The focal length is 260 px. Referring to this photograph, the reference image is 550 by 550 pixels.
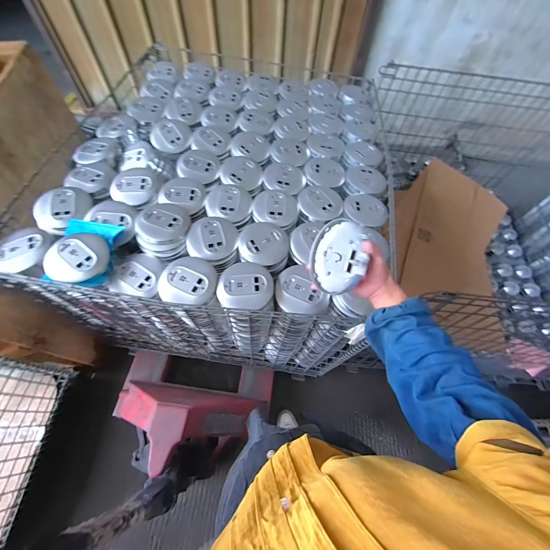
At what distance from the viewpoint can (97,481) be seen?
110.6 centimetres

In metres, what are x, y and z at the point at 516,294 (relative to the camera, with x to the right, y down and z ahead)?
(1.213, 0.099, 1.295)

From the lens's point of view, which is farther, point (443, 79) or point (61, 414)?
point (443, 79)

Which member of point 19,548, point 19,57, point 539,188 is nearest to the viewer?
point 19,548

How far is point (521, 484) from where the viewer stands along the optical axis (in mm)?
210

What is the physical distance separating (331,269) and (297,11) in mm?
1845

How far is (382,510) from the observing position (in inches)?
8.25

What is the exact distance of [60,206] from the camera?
0.694 metres

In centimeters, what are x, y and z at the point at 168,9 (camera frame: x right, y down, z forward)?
(-63.4, -157.9, 153.4)

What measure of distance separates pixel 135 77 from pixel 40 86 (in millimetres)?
513

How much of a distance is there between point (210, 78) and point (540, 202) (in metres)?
1.823

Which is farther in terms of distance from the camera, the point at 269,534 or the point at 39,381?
the point at 39,381

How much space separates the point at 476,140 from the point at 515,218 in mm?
573

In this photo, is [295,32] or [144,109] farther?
[295,32]

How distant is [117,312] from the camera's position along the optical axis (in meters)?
0.716

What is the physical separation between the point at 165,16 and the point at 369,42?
4.153ft

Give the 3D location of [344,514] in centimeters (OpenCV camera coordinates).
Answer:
(5.8, 20.0, 21.3)

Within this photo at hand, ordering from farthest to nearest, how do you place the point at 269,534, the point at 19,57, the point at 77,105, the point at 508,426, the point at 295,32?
the point at 77,105 → the point at 295,32 → the point at 19,57 → the point at 508,426 → the point at 269,534

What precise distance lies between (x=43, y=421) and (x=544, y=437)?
79.43 inches

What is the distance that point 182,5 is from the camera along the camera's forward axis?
4.983ft

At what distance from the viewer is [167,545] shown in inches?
39.87

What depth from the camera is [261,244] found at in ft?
2.245

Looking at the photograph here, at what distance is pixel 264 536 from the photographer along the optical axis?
22.3cm
